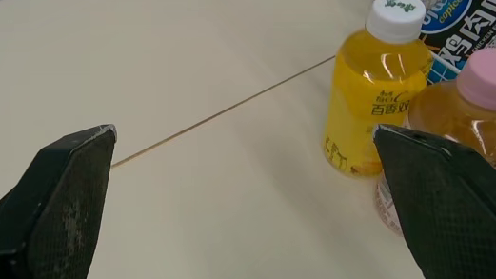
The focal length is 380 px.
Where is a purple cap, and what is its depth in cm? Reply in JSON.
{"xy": [488, 76], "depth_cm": 17.5}
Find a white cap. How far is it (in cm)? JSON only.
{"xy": [397, 14], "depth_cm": 21.0}
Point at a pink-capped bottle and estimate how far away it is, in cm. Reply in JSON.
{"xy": [469, 109], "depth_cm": 19.0}
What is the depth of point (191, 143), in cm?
36.0
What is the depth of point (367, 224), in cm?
28.8
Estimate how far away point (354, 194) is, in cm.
30.4
